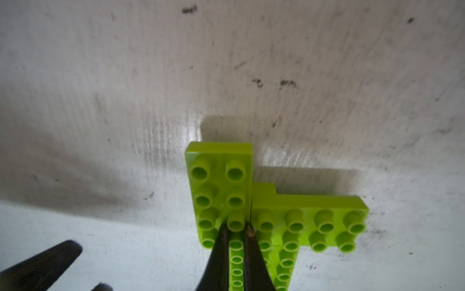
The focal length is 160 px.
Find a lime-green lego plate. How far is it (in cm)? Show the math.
Location: (317, 221)
Edges: (251, 213), (364, 228)
Size in pixels = sqrt((364 - 251)^2 + (228 - 213)^2) = 114 px
True size ≈ 6.7 cm
Depth = focal length * true size / size in pixels = 160 * 6.7 / 114 = 9.4 cm
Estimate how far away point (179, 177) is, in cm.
10.5
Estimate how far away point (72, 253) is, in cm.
10.6
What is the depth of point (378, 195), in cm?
11.3
